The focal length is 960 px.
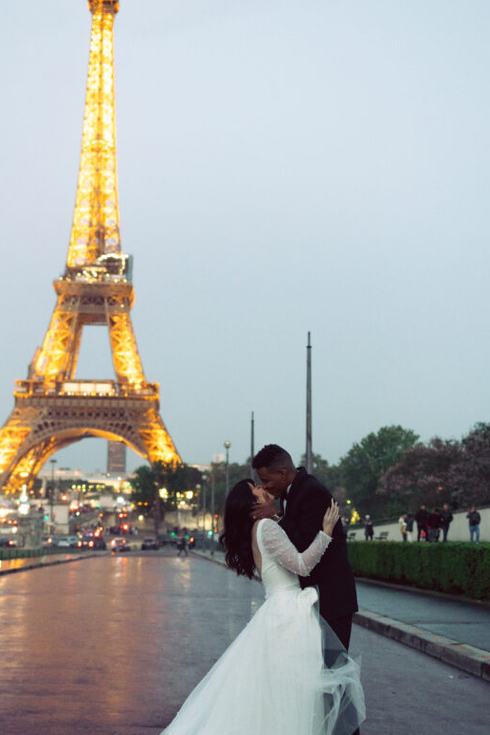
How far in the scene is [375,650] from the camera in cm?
1161

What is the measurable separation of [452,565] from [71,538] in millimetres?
64514

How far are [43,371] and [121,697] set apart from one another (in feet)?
216

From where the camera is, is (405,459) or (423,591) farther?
(405,459)

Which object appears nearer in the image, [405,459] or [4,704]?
[4,704]

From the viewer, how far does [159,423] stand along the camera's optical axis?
7191 cm

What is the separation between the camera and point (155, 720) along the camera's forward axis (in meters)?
6.84

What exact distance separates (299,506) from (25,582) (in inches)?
881

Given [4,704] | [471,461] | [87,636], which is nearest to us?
[4,704]

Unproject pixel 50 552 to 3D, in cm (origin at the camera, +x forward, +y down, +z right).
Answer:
(5841, 1129, -1186)

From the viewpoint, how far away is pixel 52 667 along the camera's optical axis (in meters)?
9.53

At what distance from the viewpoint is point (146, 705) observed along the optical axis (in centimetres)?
747

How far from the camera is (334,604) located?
16.3 feet

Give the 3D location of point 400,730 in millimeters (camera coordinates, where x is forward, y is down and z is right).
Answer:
(6807, 2561, 1096)

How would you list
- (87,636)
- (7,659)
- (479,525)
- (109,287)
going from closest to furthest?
(7,659)
(87,636)
(479,525)
(109,287)

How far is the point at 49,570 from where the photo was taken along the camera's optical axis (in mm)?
34723

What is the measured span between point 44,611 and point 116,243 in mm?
58901

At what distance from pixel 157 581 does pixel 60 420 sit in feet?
152

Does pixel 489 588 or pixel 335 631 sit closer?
pixel 335 631

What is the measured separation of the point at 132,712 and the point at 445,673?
3.88 m

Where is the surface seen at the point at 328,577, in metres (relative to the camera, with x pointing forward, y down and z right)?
(5.00, 1.09, 0.43)

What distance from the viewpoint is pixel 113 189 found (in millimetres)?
73859

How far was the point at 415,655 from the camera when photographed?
1117 centimetres
